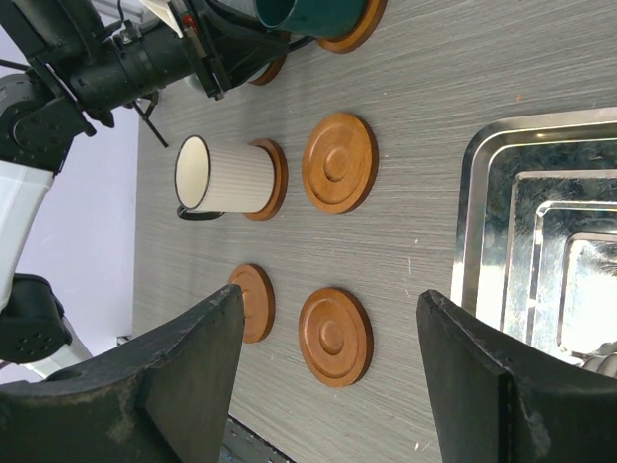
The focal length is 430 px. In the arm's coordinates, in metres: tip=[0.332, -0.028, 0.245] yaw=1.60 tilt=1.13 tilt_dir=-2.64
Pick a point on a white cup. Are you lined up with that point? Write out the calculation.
White cup: pixel (224, 169)
Spot straight below the gripper: (552, 283)
Offset right in the picture ≈ -0.322 m
Offset up in the picture ≈ 0.124 m
Picture right, in the arm's axes = (cos(yaw), sin(yaw)) = (cos(1.60), sin(1.60)) = (-0.029, 1.000)
Picture up, in the arm's axes = (-sin(yaw), cos(yaw)) = (-1.000, -0.029)
Move = offset right * picture right + offset up * picture up = -0.322 * (-0.029, 1.000) + 0.124 * (-1.000, -0.029) = (-0.115, -0.326) m
Goal = tip + move = (0.332, -0.028) + (-0.115, -0.326) = (0.217, -0.354) m
Distance to move = sqrt((-0.115)^2 + (-0.326)^2) = 0.346 m
Lined up (within 0.02 m)? 0.346 >= 0.02, so no
